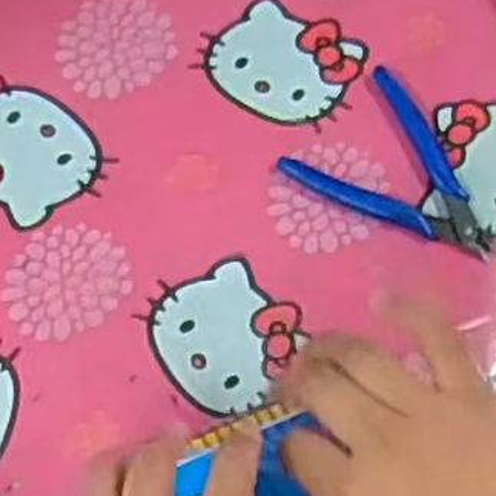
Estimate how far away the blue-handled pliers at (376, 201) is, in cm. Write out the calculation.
Opposite edges: (277, 162), (488, 248)
True size across the line of sight ≈ 12.6 cm
Apparent size = √((488 − 277)² + (248 − 162)²) = 228 px
Focal length ≈ 1010 px
Depth = focal length × true size ÷ apparent size = 1010 × 12.6 ÷ 228 = 55.8 cm
